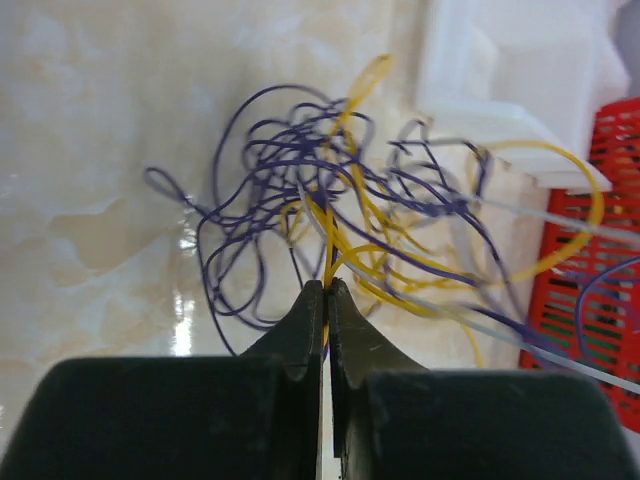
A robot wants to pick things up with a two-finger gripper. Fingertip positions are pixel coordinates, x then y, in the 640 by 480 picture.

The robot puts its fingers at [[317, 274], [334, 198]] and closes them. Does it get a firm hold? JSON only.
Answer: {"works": false, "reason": "slips"}

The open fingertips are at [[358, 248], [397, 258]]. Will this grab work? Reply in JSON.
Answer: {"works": false, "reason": "too_narrow"}

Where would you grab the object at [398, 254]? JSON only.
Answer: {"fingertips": [[413, 282], [419, 251]]}

